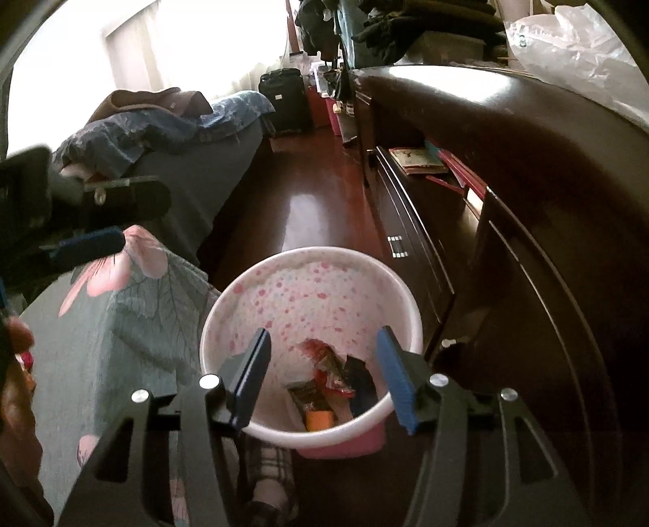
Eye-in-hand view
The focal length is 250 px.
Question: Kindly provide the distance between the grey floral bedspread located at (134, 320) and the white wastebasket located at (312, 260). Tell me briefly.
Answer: The distance is about 0.221 metres.

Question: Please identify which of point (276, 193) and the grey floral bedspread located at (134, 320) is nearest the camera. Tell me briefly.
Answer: It's the grey floral bedspread located at (134, 320).

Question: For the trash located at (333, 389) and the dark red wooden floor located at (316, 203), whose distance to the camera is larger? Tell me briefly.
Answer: Looks like the dark red wooden floor.

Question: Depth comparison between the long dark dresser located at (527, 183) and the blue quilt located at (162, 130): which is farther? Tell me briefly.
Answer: The blue quilt, I'd say.

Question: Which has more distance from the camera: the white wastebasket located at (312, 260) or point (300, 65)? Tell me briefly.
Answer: Point (300, 65), it's more distant.

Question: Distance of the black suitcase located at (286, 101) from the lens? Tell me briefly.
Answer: The camera is 2.060 metres from the black suitcase located at (286, 101).

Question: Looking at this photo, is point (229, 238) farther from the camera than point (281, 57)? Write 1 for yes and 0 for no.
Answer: 0

